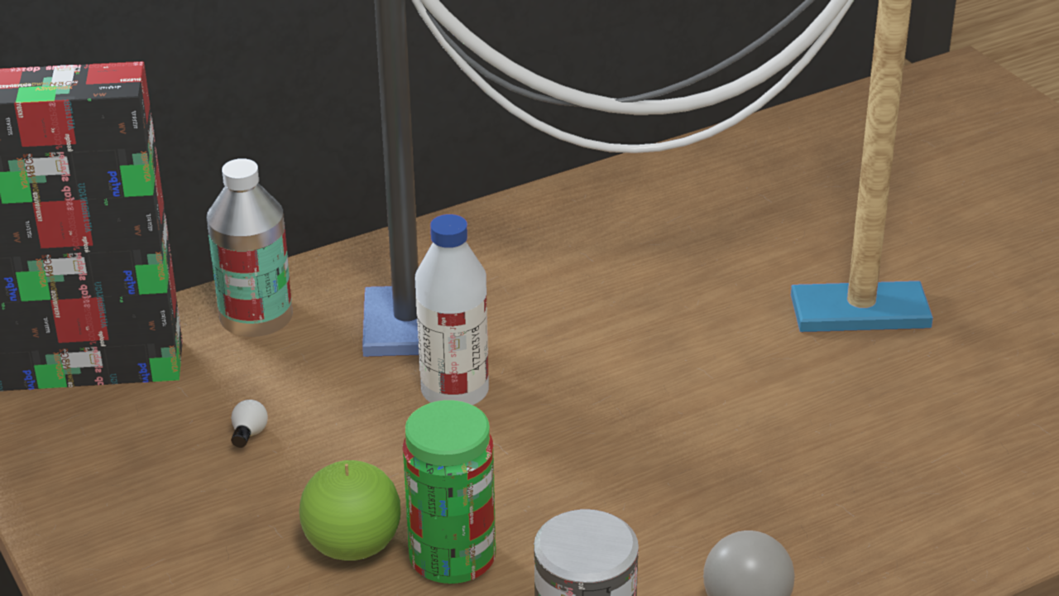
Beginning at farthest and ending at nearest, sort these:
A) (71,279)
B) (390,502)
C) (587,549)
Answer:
1. (71,279)
2. (390,502)
3. (587,549)

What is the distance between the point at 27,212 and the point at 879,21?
0.713 m

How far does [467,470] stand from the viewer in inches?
57.70

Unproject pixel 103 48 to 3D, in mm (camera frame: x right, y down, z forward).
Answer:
(-400, -234, 1871)

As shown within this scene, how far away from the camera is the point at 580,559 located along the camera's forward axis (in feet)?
4.585

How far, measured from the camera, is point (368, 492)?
59.85 inches

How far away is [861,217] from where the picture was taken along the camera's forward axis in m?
1.740

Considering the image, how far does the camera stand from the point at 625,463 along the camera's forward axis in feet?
5.403

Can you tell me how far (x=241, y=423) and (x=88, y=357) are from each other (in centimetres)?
16.1

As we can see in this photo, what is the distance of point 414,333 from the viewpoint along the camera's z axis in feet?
5.802

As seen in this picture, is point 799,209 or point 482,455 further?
point 799,209

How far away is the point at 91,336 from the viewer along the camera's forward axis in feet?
5.589

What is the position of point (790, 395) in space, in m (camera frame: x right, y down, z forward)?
(0.225, 0.084, 1.718)

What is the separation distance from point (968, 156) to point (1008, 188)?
0.215ft

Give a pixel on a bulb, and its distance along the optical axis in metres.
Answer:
(247, 421), 1.658 metres

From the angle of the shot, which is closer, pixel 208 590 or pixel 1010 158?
pixel 208 590

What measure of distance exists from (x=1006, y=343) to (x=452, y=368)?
498 millimetres

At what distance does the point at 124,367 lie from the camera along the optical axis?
172.6 centimetres
